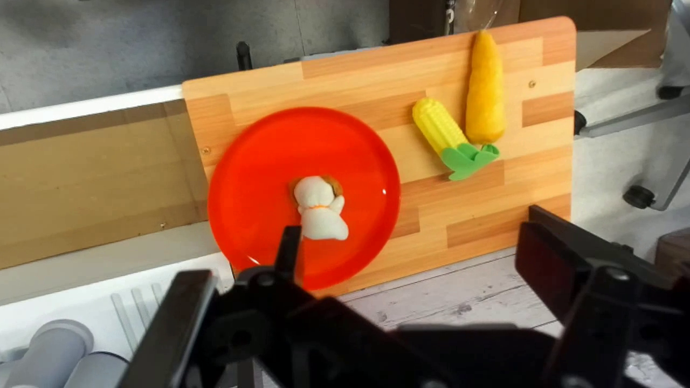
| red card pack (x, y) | Not found. |
| distance from camera to the yellow carrot-shaped toy | 0.372 m. |
| the spot at (x=347, y=267) depth (from camera) | 0.412 m. |
| greater camera distance (the spot at (x=260, y=170), the spot at (x=201, y=204)) | The spot at (x=201, y=204). |
| point-to-point distance the spot at (x=257, y=171)–the orange plate seen at (x=259, y=156) | 0.014 m. |
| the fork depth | Fork not found. |
